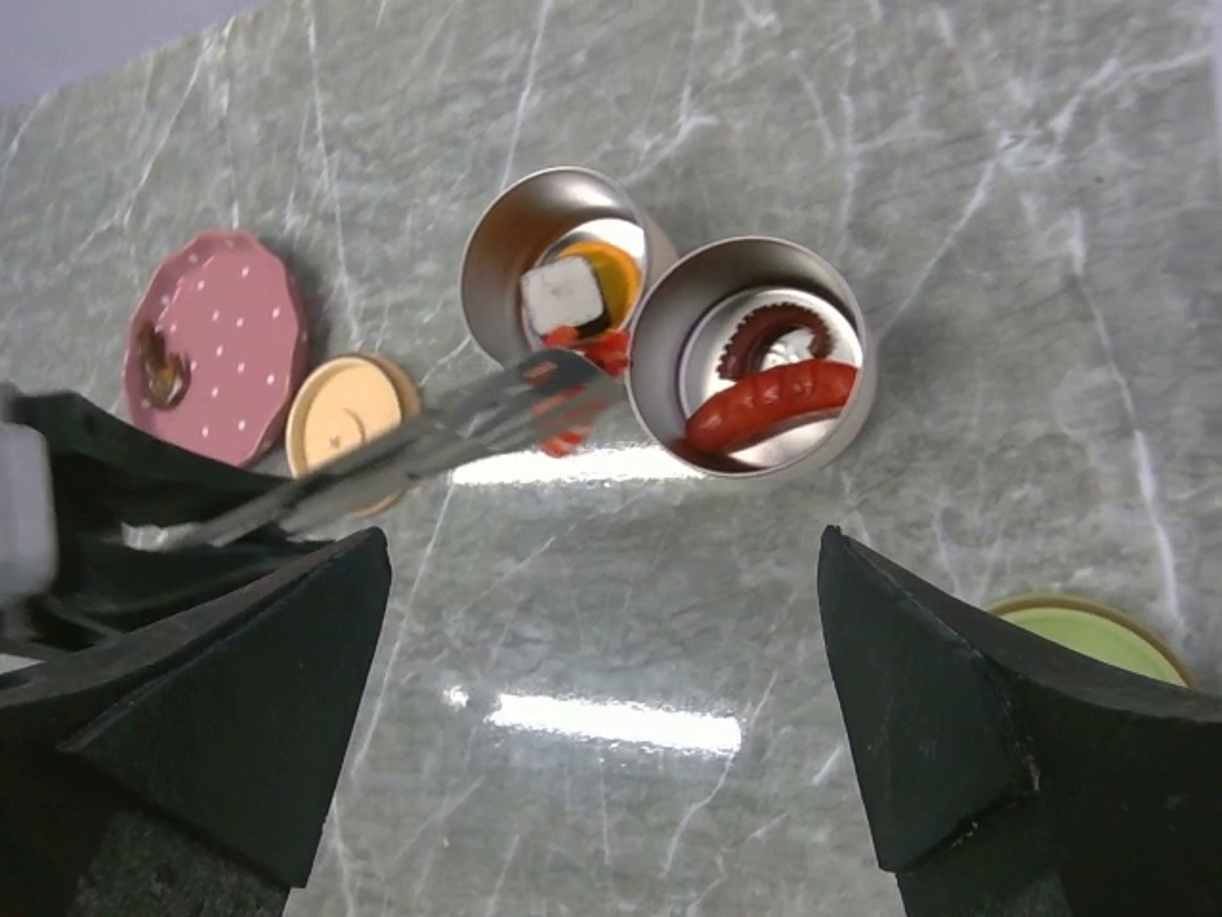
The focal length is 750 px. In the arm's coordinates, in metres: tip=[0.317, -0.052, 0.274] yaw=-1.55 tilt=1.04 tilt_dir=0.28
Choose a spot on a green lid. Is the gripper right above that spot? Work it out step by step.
Green lid: at (1083, 625)
Where the gripper would land: (833, 542)
Error right in the picture ≈ 0.110 m
Error up in the picture ≈ -0.037 m
Picture right, in the arm's axes = (cos(yaw), sin(yaw)) = (cos(-1.55), sin(-1.55)) = (0.021, -1.000)
Picture up, in the arm's axes = (-sin(yaw), cos(yaw)) = (1.000, 0.021)
Move = error right * picture right + error up * picture up = 0.110 * (0.021, -1.000) + (-0.037) * (1.000, 0.021) = (-0.035, -0.111) m
Target = tip + move = (0.317, -0.052) + (-0.035, -0.111) = (0.282, -0.163) m
Distance to move = sqrt((-0.035)^2 + (-0.111)^2) = 0.116 m
Lined up (within 0.02 m)? 0.116 >= 0.02, so no
